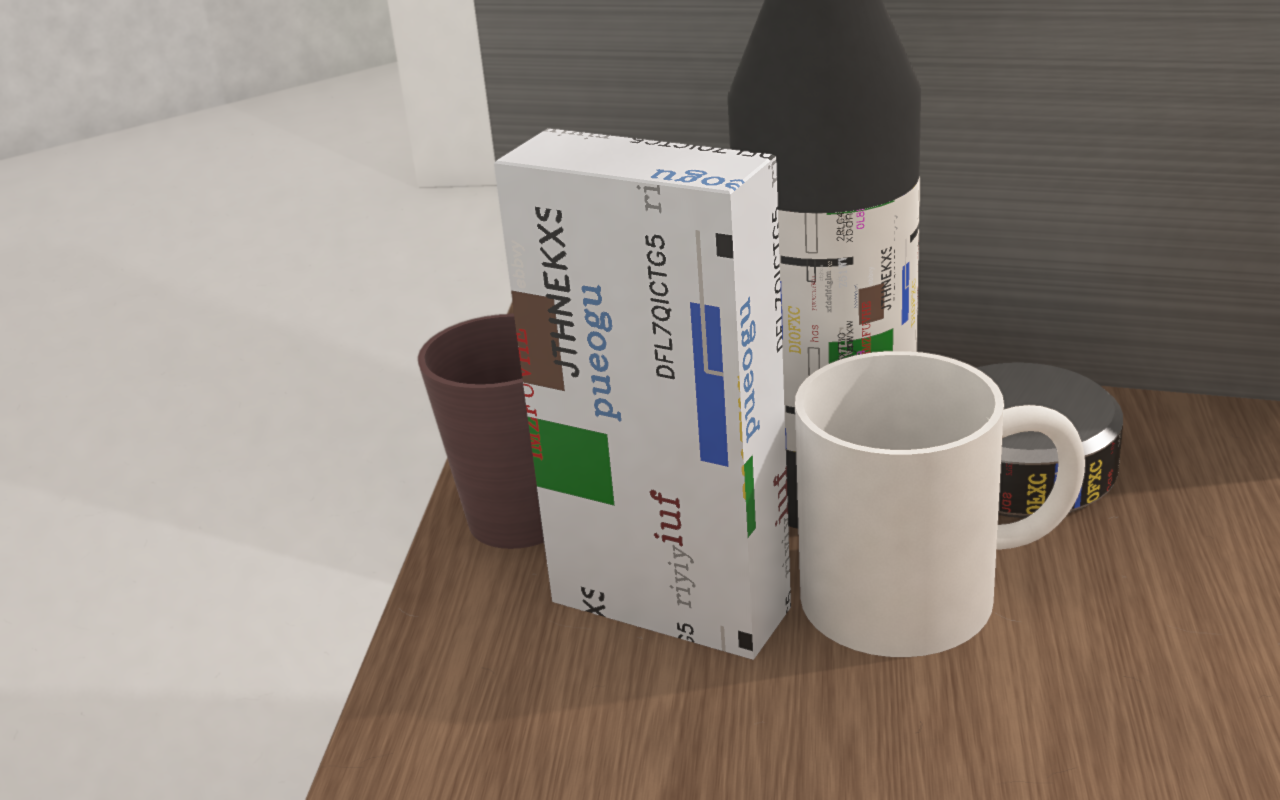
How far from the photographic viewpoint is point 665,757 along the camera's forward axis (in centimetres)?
53.0

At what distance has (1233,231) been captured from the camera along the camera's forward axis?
0.674 metres

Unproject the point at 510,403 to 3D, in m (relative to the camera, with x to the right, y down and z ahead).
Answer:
(-0.053, 0.001, 0.604)

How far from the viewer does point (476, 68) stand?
294.6 cm

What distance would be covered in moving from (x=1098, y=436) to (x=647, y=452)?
210mm

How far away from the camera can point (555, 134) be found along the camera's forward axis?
536 mm

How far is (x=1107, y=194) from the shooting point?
0.683 m

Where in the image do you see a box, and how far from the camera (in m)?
(653, 379), 0.529 m

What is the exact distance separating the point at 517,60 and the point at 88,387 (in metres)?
1.888

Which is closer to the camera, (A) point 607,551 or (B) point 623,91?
(A) point 607,551

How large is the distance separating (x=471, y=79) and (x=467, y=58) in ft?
0.142

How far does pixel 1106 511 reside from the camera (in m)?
0.640

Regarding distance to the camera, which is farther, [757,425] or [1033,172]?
[1033,172]

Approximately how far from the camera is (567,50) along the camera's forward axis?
2.403 feet

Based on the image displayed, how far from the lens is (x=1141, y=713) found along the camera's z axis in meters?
0.531

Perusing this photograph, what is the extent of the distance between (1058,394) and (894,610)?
0.161 m

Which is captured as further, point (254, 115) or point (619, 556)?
point (254, 115)

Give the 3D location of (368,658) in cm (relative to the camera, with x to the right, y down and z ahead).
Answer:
(-10.9, 10.4, 59.2)
